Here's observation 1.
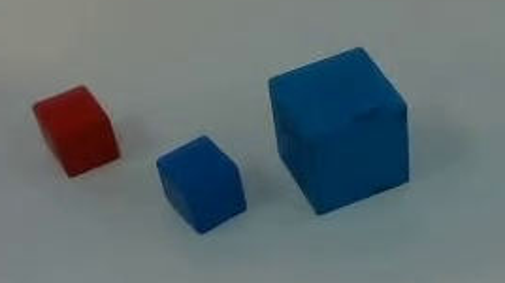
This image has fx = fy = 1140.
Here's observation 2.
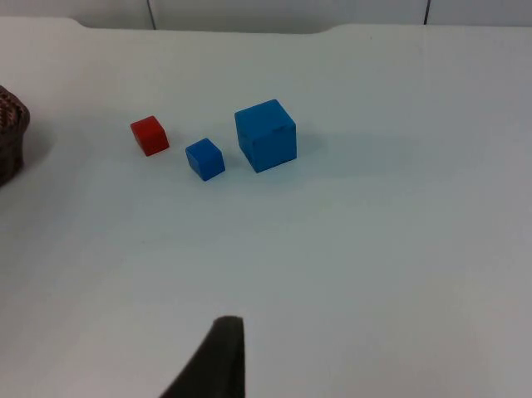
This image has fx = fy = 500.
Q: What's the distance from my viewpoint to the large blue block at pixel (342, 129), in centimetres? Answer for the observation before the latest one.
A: 51
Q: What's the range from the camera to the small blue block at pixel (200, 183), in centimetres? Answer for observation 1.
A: 53
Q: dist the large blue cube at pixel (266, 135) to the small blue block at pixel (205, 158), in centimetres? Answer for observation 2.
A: 7
